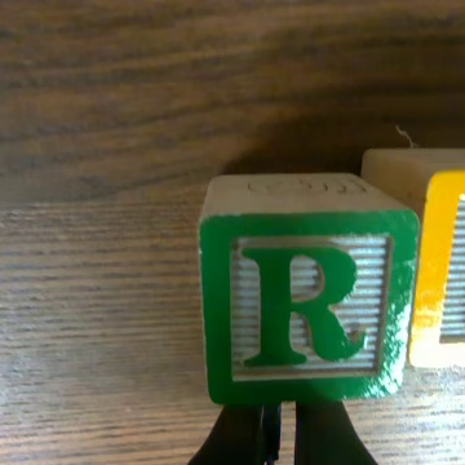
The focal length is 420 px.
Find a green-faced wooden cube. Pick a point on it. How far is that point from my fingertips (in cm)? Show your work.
Where the fingertips would meet: at (268, 381), depth: about 9.5 cm
Green-faced wooden cube: at (310, 238), depth: about 5.7 cm
Ahead = object depth - fingertip depth = 5.7 - 9.5 = -3.8 cm
Right of the fingertips: about 0.6 cm
Down from the fingertips: about -3.3 cm
Total distance = sqrt(ahead^2 + right^2 + down^2) = sqrt((-3.8)^2 + 0.6^2 + (-3.3)^2) = 5.1 cm
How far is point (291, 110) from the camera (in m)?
0.08
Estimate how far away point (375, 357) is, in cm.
6.3
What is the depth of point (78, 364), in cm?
9.3
